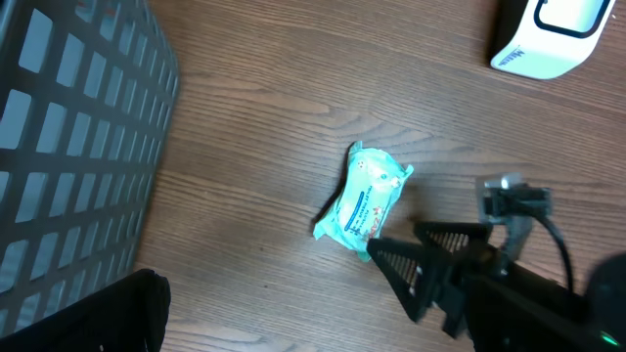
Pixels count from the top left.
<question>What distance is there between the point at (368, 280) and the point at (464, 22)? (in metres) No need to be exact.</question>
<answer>0.35</answer>
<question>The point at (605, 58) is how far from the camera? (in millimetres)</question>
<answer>414</answer>
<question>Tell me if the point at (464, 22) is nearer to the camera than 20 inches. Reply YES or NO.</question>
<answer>YES</answer>
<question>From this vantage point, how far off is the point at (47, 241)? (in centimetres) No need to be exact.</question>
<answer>19</answer>
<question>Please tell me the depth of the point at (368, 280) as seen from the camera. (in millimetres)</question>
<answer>384</answer>
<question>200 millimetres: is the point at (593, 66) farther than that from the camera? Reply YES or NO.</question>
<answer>YES</answer>
